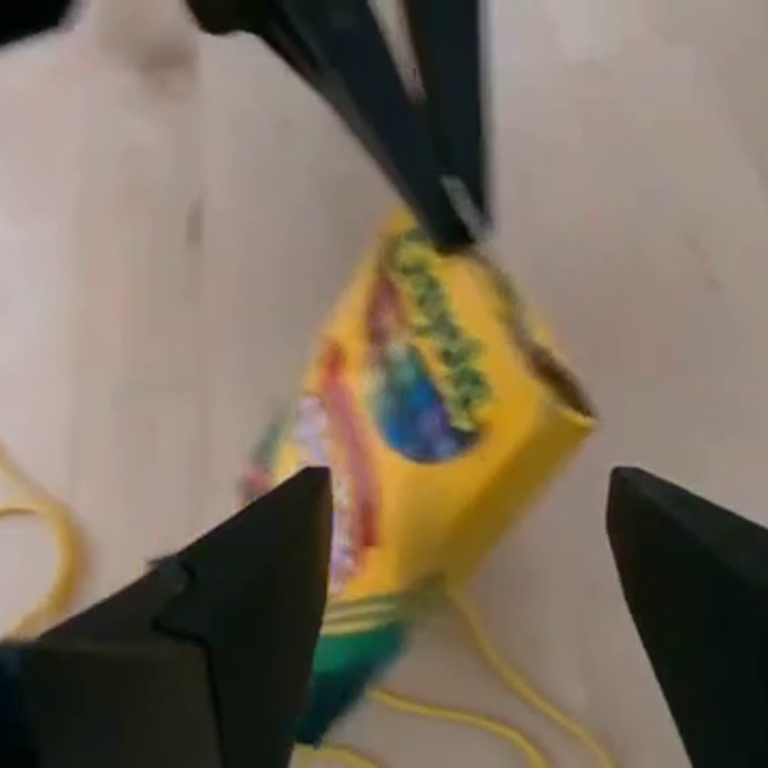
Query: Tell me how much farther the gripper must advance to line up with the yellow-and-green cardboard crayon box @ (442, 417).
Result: 10 millimetres.
